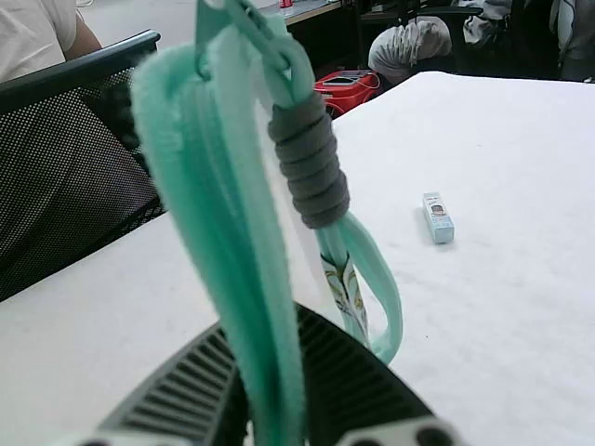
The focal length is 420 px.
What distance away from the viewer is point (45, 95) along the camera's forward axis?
490mm

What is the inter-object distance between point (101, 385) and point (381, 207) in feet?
0.84

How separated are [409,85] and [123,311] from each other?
436 millimetres

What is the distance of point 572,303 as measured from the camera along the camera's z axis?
0.808ft

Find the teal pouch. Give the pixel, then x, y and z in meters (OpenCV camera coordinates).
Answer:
(215, 186), at (-0.017, -0.008, 0.088)

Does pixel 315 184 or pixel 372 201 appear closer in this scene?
pixel 315 184

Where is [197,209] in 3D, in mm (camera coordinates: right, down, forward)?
(-21, -3, 87)

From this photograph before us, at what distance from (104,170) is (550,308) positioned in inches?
21.97

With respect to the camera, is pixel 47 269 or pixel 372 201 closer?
pixel 372 201

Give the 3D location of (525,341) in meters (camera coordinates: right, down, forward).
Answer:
(0.127, 0.065, 0.236)

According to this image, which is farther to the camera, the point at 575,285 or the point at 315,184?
the point at 575,285

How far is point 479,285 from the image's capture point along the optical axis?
27.4 cm

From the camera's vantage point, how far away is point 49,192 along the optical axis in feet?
1.80

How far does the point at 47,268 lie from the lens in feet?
1.97

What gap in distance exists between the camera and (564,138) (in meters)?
0.37

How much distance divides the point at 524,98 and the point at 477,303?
11.24 inches

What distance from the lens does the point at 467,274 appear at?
284mm

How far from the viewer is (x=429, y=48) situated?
132.7 cm
